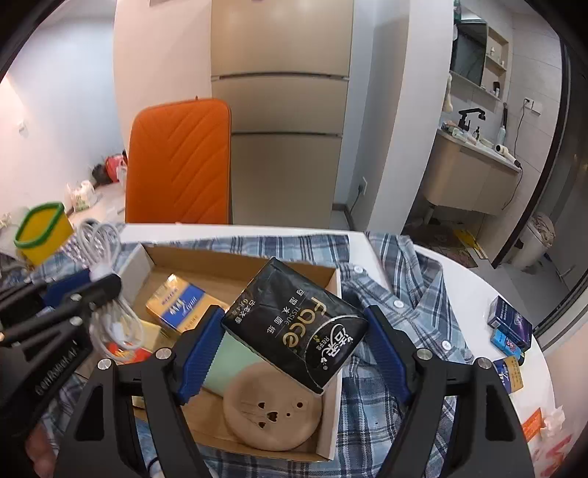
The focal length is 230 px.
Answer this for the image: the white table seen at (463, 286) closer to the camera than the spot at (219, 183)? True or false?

true

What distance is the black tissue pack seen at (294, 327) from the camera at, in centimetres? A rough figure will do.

10 centimetres

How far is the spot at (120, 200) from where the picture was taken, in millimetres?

1715 millimetres

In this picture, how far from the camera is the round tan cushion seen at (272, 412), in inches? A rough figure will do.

6 inches

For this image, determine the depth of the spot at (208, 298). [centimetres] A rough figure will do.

21 centimetres

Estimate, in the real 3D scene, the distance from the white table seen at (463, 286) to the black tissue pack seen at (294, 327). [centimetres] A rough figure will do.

31 centimetres

